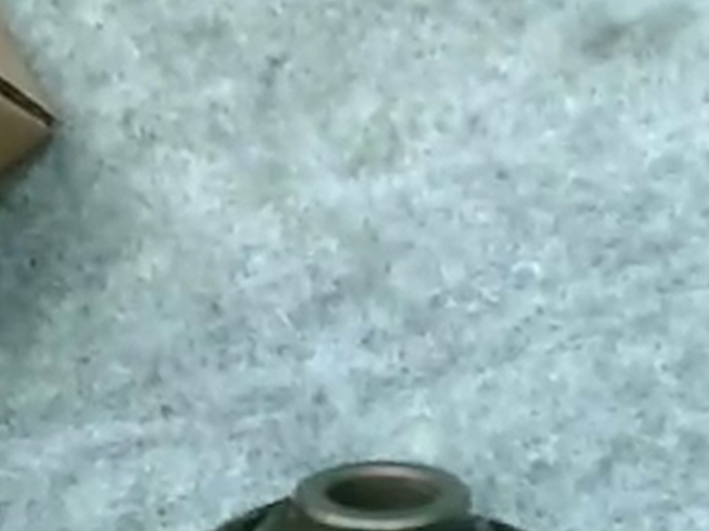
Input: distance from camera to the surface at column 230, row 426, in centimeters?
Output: about 16.2 cm
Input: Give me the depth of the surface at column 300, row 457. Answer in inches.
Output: about 6.2 in
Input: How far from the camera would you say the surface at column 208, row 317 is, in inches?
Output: about 6.6 in
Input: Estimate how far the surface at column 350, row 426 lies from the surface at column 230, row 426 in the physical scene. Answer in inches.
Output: about 0.7 in
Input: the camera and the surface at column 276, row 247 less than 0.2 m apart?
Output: yes
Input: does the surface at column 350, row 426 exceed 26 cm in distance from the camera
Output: no
